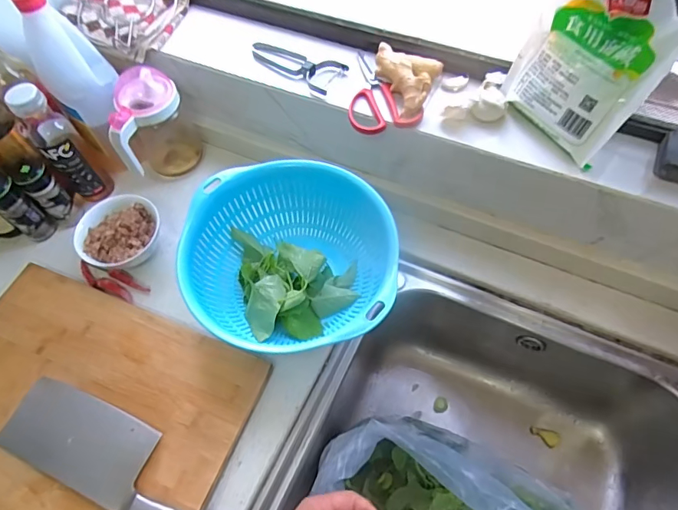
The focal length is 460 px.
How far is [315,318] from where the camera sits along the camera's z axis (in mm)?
565

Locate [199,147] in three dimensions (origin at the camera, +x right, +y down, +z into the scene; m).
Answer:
(-0.221, -0.171, 0.728)

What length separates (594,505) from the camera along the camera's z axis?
641mm

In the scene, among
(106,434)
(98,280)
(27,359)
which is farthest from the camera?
(98,280)

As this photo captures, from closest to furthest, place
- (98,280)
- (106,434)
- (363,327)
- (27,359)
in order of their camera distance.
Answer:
(363,327) < (106,434) < (27,359) < (98,280)

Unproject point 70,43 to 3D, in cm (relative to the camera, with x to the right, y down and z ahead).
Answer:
(-33.9, -26.7, 57.9)

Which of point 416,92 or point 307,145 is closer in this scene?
point 416,92

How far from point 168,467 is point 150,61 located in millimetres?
535

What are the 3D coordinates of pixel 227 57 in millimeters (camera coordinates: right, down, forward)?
(-155, -274, 637)

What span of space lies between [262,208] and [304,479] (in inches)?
13.43

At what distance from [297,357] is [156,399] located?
0.550 ft

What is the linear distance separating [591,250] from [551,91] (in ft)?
0.670

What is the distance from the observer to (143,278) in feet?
2.058

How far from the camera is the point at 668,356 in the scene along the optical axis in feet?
1.820

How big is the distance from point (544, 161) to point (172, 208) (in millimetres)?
534

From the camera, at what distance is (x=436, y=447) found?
576 millimetres

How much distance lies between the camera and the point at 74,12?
66.3 cm

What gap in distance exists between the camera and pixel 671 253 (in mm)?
522

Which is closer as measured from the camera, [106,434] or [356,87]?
[106,434]

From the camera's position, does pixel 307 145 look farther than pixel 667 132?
Yes

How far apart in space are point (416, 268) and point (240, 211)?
9.80 inches

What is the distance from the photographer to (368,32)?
0.619 m

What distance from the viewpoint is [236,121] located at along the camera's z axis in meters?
0.693
